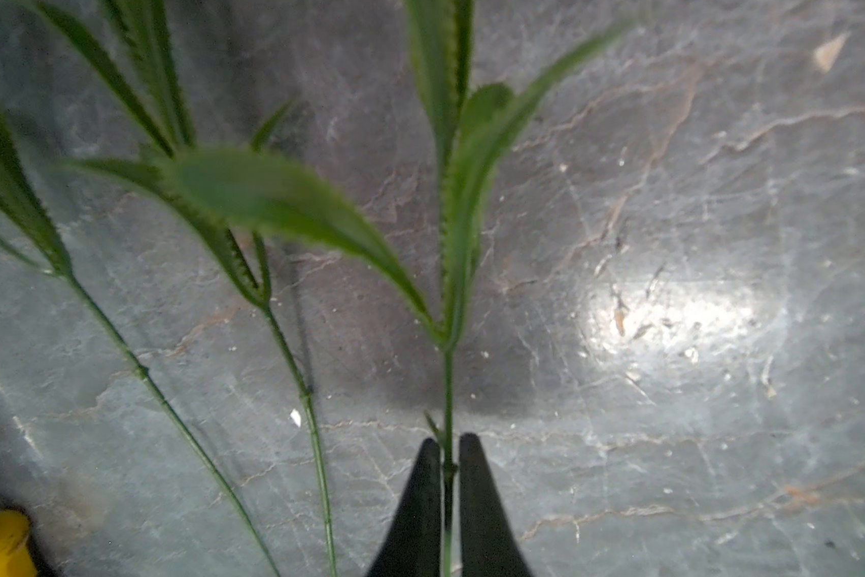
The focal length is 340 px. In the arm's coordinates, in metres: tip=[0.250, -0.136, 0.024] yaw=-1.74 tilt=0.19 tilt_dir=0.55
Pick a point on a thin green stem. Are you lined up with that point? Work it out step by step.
Thin green stem: at (448, 392)
Spot straight below the gripper: (453, 420)
Error right in the image ≈ -0.002 m
Error up in the image ≈ 0.009 m
Image right, in the arm's axes = (cos(yaw), sin(yaw)) = (cos(-1.74), sin(-1.74)) = (-0.168, -0.986)
Image up, in the arm's axes = (-sin(yaw), cos(yaw)) = (0.986, -0.168)
Move = error right * image right + error up * image up = -0.002 * (-0.168, -0.986) + 0.009 * (0.986, -0.168) = (0.009, 0.000) m
Goal = tip + move = (0.250, -0.136) + (0.009, 0.000) = (0.259, -0.136) m
Length of the move = sqrt(0.009^2 + 0.000^2) = 0.009 m
Lined up (within 0.02 m)? 0.009 < 0.02, so yes
